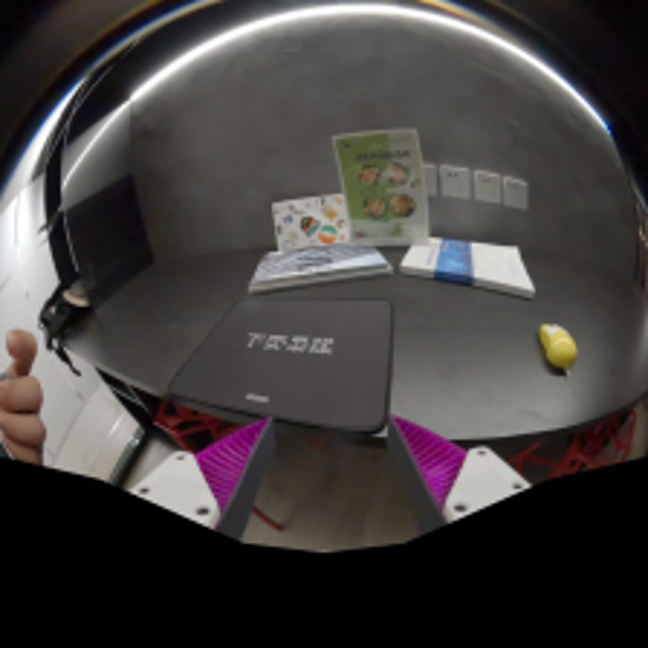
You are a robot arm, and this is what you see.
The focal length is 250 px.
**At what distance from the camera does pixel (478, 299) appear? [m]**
0.402

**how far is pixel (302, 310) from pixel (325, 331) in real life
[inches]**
3.0

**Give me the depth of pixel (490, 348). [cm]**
29.8

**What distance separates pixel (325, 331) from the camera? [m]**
0.372

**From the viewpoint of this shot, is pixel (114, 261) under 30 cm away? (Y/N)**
N

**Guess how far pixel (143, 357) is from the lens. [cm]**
36.7

